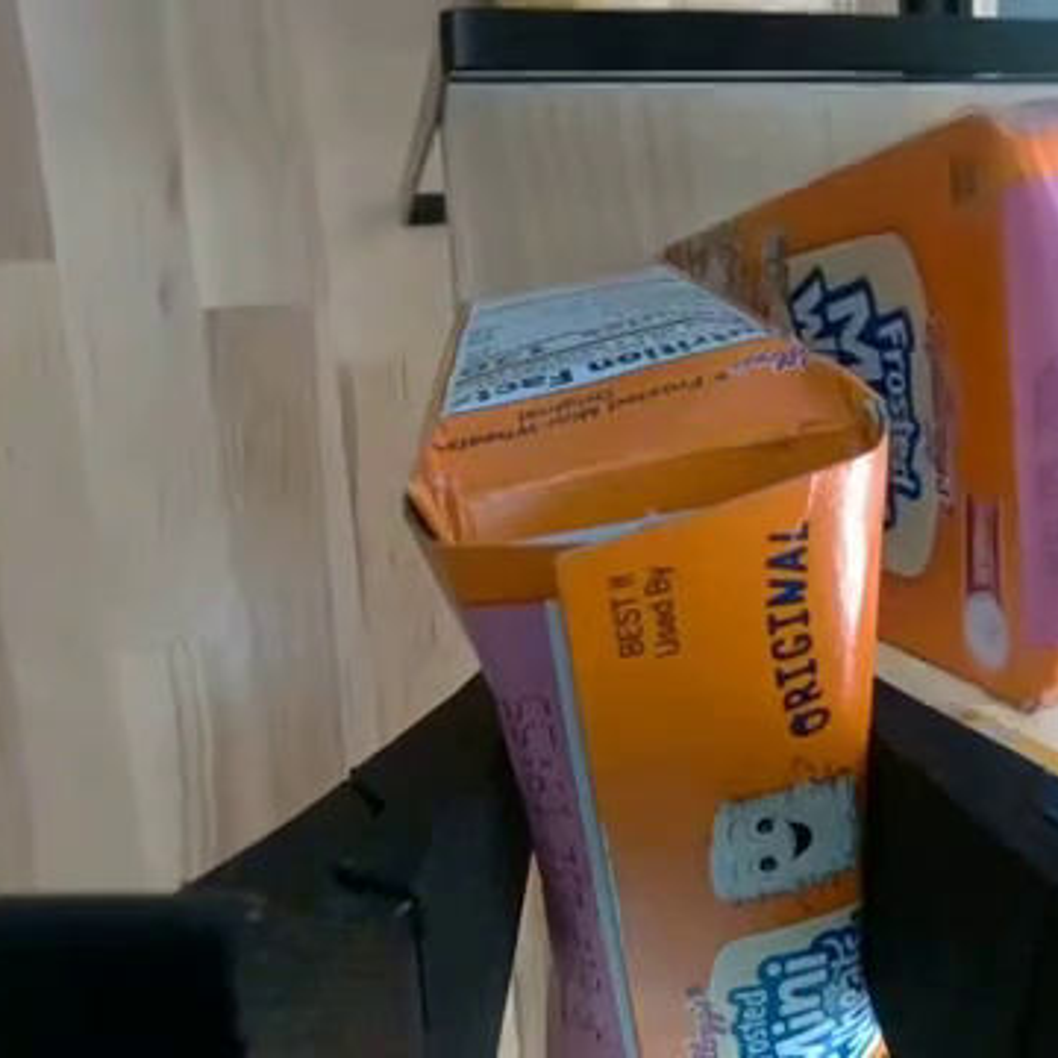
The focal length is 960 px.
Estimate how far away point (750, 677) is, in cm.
7.4
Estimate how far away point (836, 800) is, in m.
0.080
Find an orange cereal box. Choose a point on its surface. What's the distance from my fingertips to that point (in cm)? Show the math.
Where the fingertips would meet: pixel (683, 692), depth ~ 10.9 cm
Orange cereal box: pixel (662, 706), depth ~ 7.4 cm
Ahead = object depth - fingertip depth = 7.4 - 10.9 = -3.5 cm
Right of the fingertips ~ -0.5 cm
Down from the fingertips ~ -0.5 cm
Distance = sqrt(ahead**2 + right**2 + down**2) = sqrt((-3.5)**2 + (-0.5)**2 + (-0.5)**2) = 3.6 cm
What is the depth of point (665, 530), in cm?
6.9
